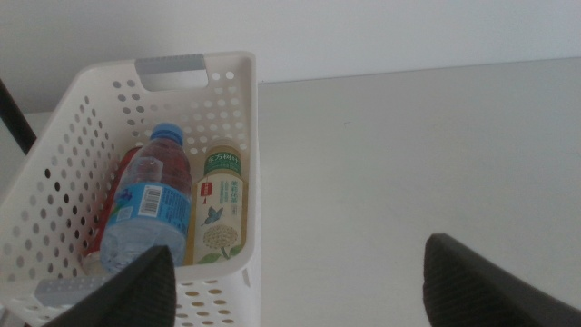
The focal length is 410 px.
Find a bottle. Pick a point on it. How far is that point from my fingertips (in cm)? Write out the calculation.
Where the fingertips would meet: pixel (307, 264), depth ≈ 11.9 cm
Bottle: pixel (148, 222), depth ≈ 31.8 cm
Forward = object depth − fingertip depth = 31.8 − 11.9 = 19.9 cm
Right of the fingertips ≈ -11.7 cm
Down from the fingertips ≈ 1.6 cm
Straight-line distance = √(forward² + right² + down²) = √(19.9² + (-11.7)² + 1.6²) = 23.1 cm
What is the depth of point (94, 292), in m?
0.09
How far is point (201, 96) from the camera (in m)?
0.44
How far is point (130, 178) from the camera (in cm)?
35.1
